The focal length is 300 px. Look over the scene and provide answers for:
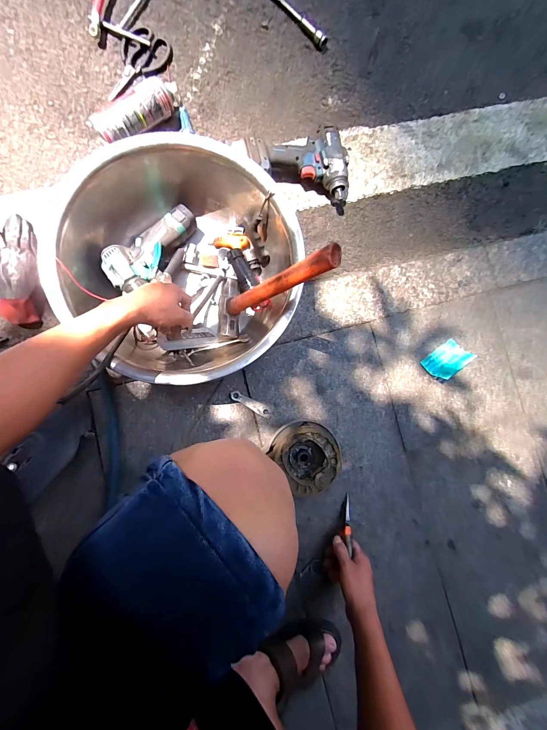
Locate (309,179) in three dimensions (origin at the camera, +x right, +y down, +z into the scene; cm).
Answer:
(7.8, -39.7, 64.3)

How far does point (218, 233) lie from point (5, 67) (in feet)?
1.824

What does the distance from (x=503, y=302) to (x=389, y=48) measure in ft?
2.118

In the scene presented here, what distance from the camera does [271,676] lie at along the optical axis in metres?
0.503

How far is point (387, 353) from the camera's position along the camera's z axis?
67.4 centimetres

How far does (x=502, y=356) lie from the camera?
0.695m

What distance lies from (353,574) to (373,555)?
0.448 ft

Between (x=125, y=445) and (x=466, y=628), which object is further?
(x=466, y=628)

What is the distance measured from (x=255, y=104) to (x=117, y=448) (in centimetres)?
79.4

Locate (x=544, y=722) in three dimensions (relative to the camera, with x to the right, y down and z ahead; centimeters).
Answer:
(56.3, 74.1, 62.2)

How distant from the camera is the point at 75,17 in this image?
0.640 meters

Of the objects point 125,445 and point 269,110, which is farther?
point 269,110

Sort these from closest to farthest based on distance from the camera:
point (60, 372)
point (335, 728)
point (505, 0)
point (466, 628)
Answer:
point (60, 372) → point (335, 728) → point (466, 628) → point (505, 0)

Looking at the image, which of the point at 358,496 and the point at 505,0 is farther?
the point at 505,0

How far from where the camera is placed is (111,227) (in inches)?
22.35

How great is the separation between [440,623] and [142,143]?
43.20 inches

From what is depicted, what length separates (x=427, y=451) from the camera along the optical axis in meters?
0.667

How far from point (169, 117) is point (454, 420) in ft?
2.935

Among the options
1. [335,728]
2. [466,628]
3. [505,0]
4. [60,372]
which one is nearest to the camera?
[60,372]

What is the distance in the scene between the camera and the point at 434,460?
2.186 feet

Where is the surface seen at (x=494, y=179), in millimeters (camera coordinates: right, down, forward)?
(518, -435, 702)

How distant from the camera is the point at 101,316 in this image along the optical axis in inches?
15.18

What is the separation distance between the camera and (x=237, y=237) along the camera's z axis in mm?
629
